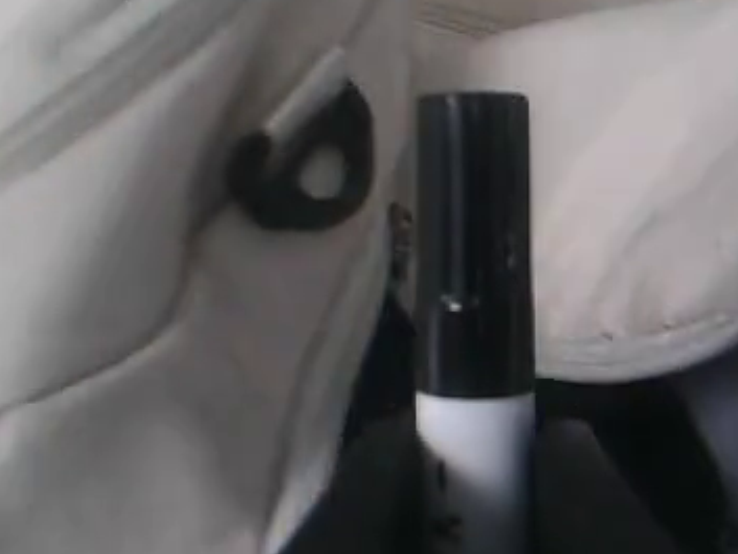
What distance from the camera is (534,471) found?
0.104m

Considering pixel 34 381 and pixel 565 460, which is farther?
pixel 34 381

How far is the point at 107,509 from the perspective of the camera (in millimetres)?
167

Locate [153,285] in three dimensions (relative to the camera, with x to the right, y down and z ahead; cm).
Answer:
(-3.8, 0.1, 18.7)

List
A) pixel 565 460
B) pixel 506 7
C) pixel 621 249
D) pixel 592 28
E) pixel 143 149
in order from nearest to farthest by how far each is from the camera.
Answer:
pixel 565 460 < pixel 143 149 < pixel 621 249 < pixel 592 28 < pixel 506 7

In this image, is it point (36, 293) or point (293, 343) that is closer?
point (36, 293)

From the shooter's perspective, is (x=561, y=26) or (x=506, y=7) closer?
(x=561, y=26)

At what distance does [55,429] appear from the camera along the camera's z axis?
163mm

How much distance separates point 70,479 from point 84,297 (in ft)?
0.095

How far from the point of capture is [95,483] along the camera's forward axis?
0.168m

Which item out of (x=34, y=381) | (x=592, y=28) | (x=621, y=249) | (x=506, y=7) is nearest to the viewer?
(x=34, y=381)

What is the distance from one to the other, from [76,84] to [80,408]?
57mm

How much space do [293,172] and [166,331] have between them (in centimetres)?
5.0

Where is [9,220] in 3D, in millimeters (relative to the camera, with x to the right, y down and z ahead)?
(-58, -9, 173)

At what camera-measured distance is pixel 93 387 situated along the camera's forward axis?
0.171 meters

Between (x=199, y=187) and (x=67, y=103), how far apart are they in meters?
0.031

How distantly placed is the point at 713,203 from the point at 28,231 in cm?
13.4

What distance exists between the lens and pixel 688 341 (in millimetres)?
211

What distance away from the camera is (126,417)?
0.573 ft

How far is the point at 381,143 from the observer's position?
0.247 metres

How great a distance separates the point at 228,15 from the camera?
21.3cm

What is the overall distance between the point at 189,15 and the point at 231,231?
43 millimetres

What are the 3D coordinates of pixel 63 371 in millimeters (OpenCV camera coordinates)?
(-47, 14, 168)
